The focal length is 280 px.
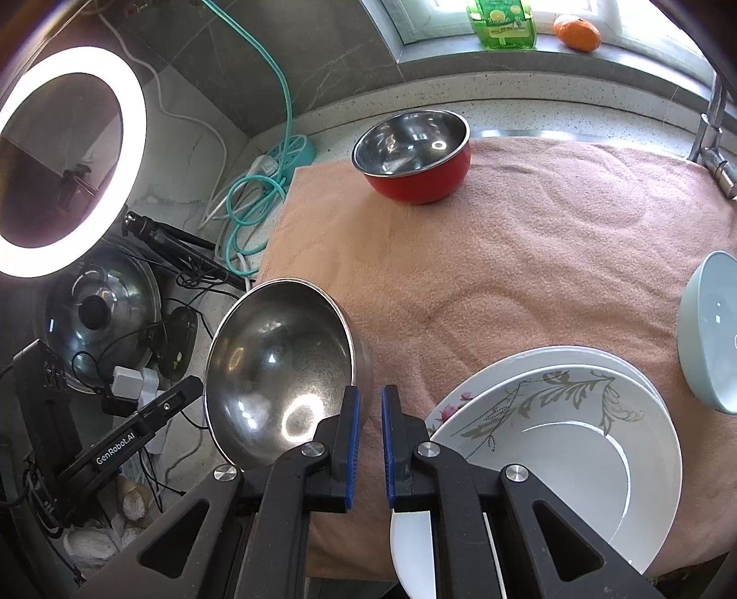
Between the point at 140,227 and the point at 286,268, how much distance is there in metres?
0.22

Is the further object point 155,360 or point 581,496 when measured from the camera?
point 155,360

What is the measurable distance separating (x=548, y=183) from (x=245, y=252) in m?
0.41

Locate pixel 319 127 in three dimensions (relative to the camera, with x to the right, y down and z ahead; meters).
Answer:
(-0.095, -0.361, 0.438)

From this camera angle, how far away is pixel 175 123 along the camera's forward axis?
32.4 centimetres

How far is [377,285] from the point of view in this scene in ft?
0.79

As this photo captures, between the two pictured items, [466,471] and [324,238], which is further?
[324,238]

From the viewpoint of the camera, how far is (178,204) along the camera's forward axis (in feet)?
1.25

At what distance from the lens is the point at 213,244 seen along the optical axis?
1.421 ft

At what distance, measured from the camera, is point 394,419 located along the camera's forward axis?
0.10 meters

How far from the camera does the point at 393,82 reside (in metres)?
0.33

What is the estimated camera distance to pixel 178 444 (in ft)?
1.16

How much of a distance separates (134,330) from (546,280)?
64.1cm

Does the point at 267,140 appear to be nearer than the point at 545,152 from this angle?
No

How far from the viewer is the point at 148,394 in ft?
1.17

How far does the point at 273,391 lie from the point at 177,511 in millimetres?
149

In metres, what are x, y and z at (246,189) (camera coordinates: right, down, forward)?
(-0.250, -0.265, 0.490)

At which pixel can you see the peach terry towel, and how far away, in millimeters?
[507,258], 199 millimeters
